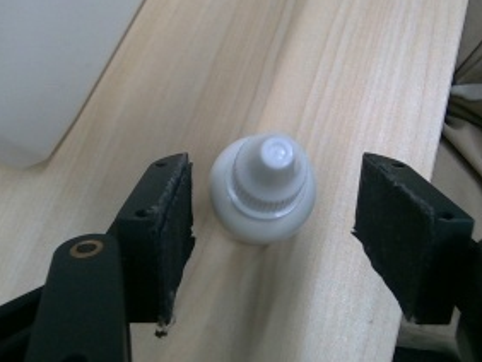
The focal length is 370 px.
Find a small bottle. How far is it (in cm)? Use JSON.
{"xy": [262, 175], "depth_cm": 10.6}
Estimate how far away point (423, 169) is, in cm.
16.1
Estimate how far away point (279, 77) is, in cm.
16.9
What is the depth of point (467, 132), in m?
0.260
